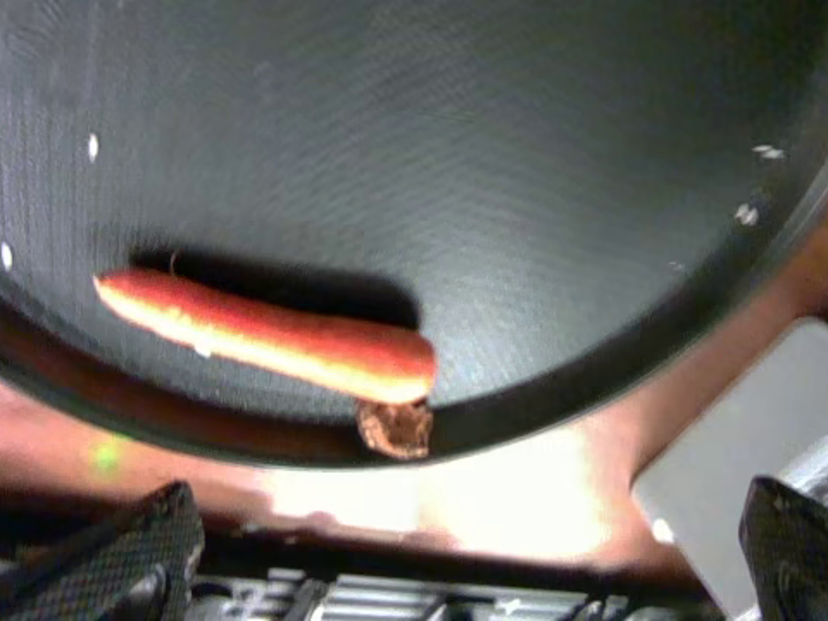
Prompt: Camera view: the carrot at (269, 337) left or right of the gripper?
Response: Left.

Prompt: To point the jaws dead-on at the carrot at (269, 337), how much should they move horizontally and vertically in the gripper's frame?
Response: Left by 81 mm, down by 35 mm.

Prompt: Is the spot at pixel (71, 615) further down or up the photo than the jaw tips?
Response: Down.

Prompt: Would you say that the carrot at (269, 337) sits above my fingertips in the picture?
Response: Yes.

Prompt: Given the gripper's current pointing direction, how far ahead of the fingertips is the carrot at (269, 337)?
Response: 125 mm.

